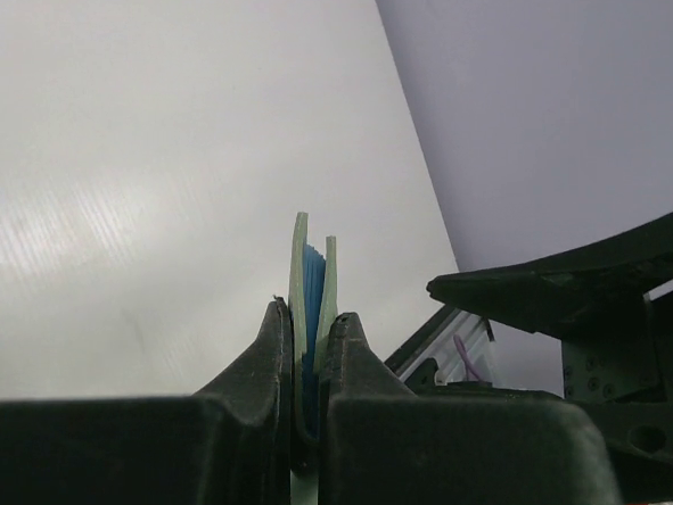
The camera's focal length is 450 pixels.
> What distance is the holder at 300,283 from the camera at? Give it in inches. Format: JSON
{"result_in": 5.1}
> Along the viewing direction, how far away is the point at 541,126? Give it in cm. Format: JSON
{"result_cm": 65.1}
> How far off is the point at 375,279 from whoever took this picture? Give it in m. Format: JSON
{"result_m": 0.583}
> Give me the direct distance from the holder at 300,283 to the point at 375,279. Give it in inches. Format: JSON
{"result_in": 18.0}
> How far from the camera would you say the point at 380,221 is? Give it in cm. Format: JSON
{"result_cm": 61.5}
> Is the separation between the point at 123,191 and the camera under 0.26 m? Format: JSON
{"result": false}
